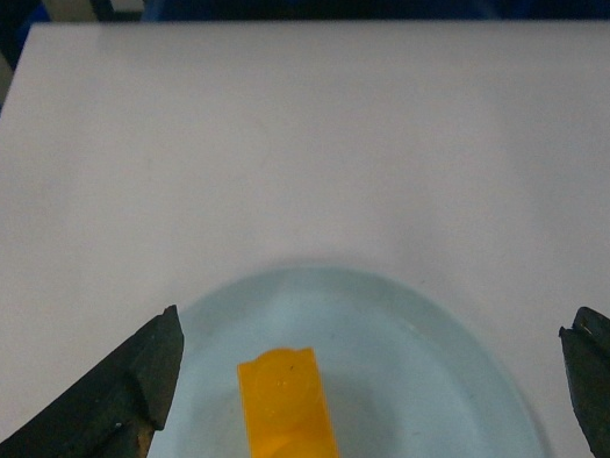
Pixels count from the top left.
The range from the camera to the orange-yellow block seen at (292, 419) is 15.6 cm.
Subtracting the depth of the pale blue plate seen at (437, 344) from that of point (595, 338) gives -12.8 cm.
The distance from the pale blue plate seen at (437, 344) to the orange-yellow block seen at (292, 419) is 9.2 cm.
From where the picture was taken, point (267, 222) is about 26.5 cm away.
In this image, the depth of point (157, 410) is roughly 9.2 cm.
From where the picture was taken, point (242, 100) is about 31.9 cm away.
